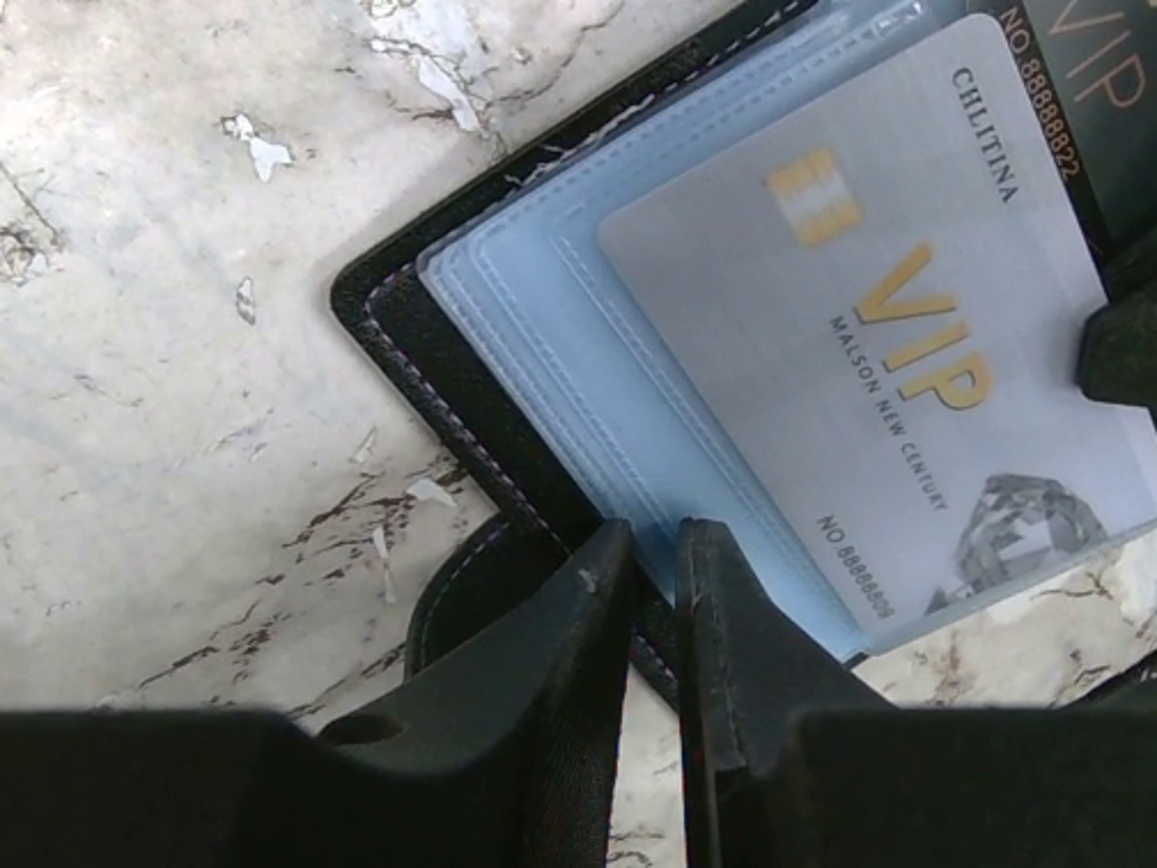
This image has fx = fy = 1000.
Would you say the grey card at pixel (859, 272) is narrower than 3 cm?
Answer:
no
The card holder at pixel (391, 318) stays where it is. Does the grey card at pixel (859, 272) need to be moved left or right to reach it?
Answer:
left
